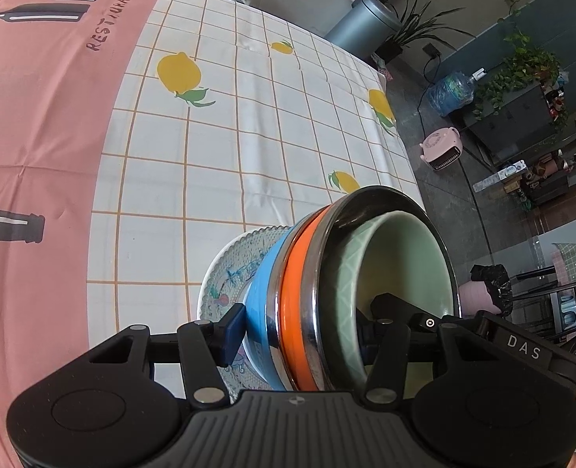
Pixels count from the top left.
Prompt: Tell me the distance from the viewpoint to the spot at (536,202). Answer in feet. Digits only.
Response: 11.1

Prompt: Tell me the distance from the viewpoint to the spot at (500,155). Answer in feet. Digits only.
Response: 8.4

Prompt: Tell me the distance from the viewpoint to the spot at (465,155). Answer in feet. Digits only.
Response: 6.7

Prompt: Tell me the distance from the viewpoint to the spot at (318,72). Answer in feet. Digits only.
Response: 1.2

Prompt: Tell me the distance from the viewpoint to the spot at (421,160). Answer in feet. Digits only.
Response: 4.6

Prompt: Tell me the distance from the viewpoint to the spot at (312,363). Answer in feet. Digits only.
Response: 0.3

